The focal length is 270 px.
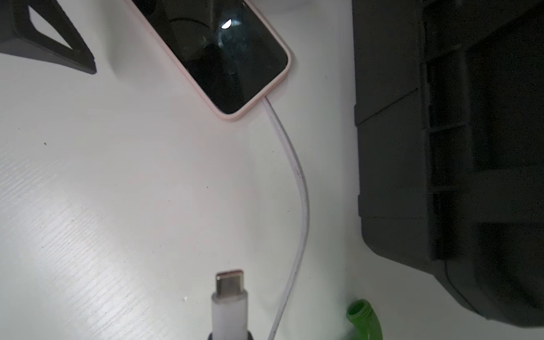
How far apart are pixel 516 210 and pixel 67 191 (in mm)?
256

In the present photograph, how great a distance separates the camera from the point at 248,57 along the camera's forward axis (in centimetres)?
23.3

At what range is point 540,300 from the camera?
0.389 feet

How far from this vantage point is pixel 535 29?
11.8cm

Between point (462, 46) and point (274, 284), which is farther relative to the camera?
point (274, 284)

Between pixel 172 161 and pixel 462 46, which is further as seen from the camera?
pixel 172 161

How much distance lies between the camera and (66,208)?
187mm

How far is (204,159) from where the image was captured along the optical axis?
216 mm

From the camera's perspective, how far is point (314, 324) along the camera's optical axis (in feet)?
0.707

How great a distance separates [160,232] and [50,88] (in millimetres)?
139

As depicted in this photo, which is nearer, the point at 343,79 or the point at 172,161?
the point at 172,161

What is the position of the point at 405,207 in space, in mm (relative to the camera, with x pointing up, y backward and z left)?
(-21, -171, -75)

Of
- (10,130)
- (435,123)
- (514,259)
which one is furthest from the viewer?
(10,130)

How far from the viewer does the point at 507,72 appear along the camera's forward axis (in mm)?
127

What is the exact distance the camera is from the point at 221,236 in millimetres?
210

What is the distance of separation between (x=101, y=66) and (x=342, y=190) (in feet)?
0.717

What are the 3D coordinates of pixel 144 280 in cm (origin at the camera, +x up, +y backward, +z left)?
(-7.9, -19.2, 9.8)

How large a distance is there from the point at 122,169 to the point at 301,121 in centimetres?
15.0

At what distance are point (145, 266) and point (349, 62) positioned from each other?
9.18 inches

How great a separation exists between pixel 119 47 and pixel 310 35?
162mm

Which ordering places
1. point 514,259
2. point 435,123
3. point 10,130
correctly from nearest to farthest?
point 514,259, point 435,123, point 10,130

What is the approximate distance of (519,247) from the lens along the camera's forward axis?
11.7cm

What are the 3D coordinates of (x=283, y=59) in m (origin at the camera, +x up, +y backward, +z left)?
(0.085, -0.239, -0.007)
